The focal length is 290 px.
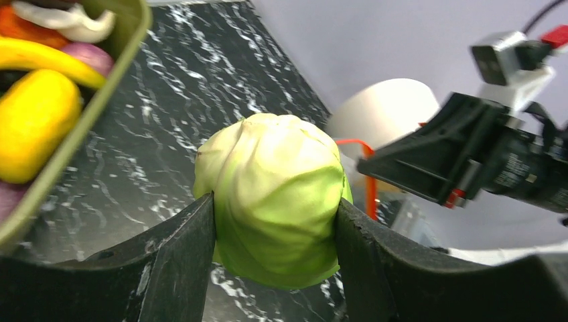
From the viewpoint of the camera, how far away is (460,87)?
0.639m

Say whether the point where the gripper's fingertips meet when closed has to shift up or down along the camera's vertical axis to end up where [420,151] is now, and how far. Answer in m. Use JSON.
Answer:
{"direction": "up", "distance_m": 0.030}

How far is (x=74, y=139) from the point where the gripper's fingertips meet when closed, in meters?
0.199

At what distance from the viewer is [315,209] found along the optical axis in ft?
0.410

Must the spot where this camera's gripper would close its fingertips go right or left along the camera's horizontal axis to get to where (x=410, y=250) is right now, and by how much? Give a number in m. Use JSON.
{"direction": "right", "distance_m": 0.037}

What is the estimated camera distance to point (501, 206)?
0.709 m

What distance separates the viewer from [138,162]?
0.438m

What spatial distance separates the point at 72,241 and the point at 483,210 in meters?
0.871

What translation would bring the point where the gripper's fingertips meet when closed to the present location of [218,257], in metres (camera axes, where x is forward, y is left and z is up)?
(0.006, 0.031, -0.031)

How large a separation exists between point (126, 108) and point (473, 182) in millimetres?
481

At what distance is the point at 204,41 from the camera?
63.9 cm

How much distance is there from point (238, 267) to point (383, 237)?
0.280 feet

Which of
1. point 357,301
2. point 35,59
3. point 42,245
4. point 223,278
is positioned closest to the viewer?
point 357,301

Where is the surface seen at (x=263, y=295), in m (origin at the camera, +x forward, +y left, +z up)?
(0.461, 0.024, -0.210)

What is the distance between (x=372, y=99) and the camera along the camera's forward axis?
557mm

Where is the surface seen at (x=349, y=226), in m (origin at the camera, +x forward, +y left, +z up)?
(0.111, -0.027, -0.024)

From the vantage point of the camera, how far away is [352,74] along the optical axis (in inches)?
30.49

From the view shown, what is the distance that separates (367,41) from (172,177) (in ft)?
1.871

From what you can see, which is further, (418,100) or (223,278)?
(418,100)

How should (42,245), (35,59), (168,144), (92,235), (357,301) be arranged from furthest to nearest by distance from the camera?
1. (168,144)
2. (92,235)
3. (42,245)
4. (35,59)
5. (357,301)

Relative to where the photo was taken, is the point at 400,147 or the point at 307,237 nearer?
the point at 307,237

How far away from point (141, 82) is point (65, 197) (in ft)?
0.763

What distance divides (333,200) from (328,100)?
2.371 ft

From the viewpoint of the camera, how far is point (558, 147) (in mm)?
250

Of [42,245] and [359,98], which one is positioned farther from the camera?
[359,98]

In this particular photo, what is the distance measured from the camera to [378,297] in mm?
80

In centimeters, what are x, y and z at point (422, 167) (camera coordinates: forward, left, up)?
(27.4, -13.7, -0.3)
